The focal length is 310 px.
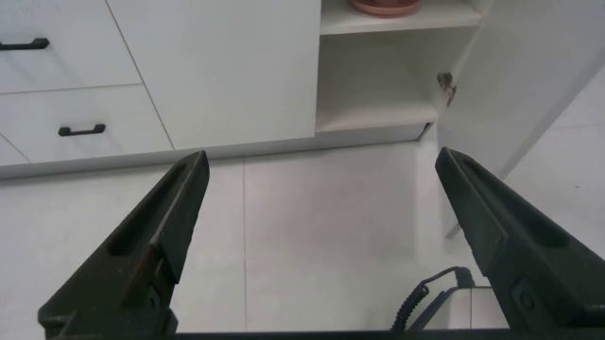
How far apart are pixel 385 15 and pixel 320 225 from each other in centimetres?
52.0

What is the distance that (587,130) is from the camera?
1.068m

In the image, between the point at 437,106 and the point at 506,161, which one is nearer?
the point at 506,161

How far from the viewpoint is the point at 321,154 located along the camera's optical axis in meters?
0.970

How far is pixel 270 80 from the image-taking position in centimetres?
70.9

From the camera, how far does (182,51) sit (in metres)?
0.628

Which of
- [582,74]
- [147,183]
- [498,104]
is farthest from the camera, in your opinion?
[147,183]

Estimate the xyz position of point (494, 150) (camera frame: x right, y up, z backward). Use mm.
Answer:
(453, 58, -724)

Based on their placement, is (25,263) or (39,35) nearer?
(39,35)

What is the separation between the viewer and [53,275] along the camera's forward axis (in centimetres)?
74.0

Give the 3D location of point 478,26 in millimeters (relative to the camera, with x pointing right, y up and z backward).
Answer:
(402, 336, -698)

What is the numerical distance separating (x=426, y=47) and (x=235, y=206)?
2.338 ft

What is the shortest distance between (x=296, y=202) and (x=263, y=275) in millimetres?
217

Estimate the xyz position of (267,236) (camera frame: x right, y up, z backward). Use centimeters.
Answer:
(-8.4, -15.7, -80.3)

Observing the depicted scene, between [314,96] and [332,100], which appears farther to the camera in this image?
[332,100]

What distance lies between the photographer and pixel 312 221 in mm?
830

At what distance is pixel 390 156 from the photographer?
0.973 meters

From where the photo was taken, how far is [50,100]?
0.677m

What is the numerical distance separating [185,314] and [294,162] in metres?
0.494

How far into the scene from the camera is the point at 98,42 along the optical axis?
1.943ft

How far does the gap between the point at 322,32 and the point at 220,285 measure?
608 millimetres

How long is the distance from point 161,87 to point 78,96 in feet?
0.592

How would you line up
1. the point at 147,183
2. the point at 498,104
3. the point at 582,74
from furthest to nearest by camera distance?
1. the point at 147,183
2. the point at 498,104
3. the point at 582,74
